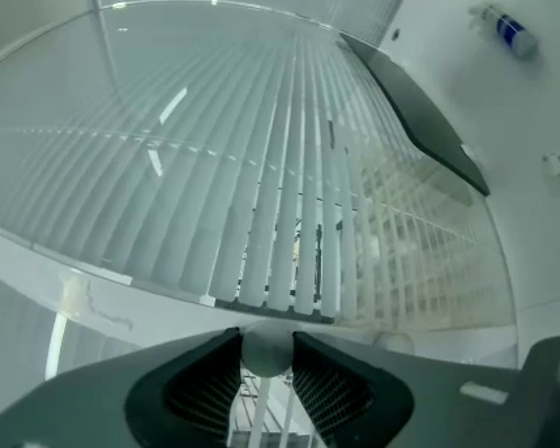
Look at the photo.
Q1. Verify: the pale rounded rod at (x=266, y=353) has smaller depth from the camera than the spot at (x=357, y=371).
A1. no

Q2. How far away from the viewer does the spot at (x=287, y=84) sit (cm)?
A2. The depth is 32.8 centimeters.

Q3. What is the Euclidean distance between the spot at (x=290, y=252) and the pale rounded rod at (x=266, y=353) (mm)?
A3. Estimated: 95 millimeters.

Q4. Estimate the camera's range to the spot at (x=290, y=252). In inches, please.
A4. 7.0 inches.

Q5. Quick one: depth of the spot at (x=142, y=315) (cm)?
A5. The spot at (x=142, y=315) sits about 10.7 centimeters away.

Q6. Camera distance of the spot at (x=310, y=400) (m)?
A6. The depth is 0.080 meters.

